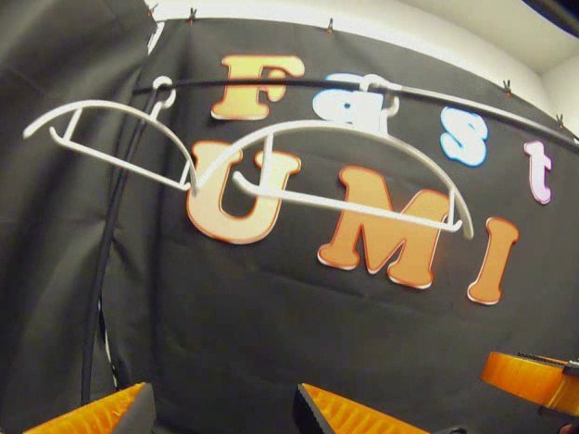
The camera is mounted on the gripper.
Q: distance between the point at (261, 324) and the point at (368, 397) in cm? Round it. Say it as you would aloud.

forty-six centimetres

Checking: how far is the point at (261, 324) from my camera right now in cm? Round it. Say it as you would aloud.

seventy-nine centimetres

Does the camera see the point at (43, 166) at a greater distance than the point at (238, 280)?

no

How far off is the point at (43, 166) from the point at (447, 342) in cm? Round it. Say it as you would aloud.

one hundred twenty-nine centimetres

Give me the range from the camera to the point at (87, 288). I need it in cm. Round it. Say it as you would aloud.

eighty-one centimetres

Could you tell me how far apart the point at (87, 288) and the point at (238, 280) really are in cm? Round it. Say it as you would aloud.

fifty-four centimetres

